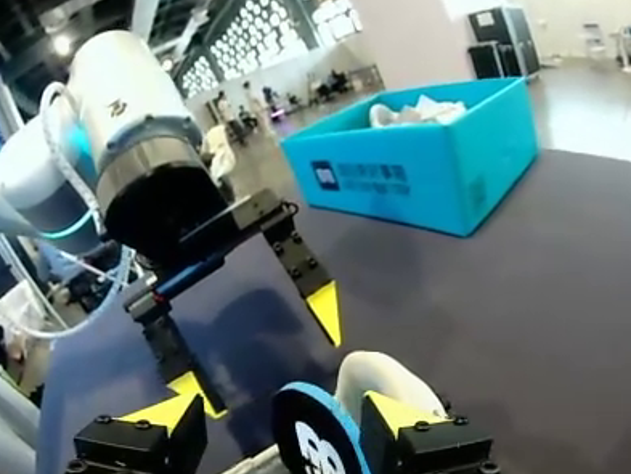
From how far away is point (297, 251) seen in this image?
0.707ft

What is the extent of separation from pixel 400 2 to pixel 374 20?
1.952ft

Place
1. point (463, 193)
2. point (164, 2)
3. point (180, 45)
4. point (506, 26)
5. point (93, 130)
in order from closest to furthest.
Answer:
point (93, 130) < point (463, 193) < point (506, 26) < point (164, 2) < point (180, 45)

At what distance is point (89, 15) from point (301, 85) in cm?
435.7

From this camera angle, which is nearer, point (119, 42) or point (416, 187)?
point (119, 42)

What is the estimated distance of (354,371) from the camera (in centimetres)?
14.3

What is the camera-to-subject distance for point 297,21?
18.752 ft

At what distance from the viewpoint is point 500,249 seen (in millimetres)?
346

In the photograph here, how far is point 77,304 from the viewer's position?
313.9 centimetres

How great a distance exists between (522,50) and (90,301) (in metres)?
6.97

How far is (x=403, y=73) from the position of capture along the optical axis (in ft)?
16.78

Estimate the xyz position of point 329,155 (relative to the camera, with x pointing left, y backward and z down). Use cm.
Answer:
(-2.4, -52.0, -12.8)

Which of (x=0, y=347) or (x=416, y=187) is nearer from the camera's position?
(x=416, y=187)

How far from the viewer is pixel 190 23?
20.299 ft

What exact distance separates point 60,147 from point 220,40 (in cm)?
809.0

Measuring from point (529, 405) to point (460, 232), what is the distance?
0.790ft

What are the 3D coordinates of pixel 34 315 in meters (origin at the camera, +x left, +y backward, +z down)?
(3.199, -2.804, 0.821)

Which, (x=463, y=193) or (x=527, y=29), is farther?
(x=527, y=29)

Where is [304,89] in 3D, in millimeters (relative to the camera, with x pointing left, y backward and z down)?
(172, -6265, -2937)

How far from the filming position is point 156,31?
19.058 feet

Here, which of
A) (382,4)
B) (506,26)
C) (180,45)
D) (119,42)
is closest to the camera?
(119,42)

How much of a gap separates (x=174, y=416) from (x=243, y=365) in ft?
0.91

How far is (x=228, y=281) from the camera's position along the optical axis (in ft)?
1.71
